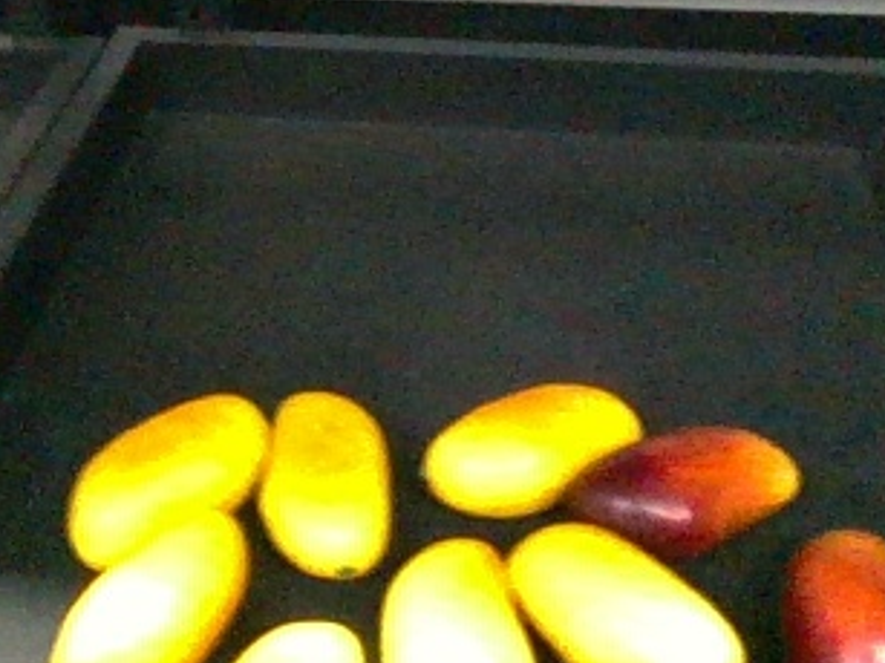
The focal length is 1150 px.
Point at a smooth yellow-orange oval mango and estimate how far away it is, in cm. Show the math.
Position in the image: (191, 454)
Endpoints: (67, 517), (268, 430)
Span in pixels = √((268 − 67)² + (517 − 430)²) = 219 px
Real span ≈ 11.4 cm
Distance from the camera = focal length × real span / span in pixels = 1150 × 11.4 / 219 = 59.9 cm
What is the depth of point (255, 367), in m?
0.74
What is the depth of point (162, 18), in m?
0.96
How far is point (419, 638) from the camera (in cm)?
50.0
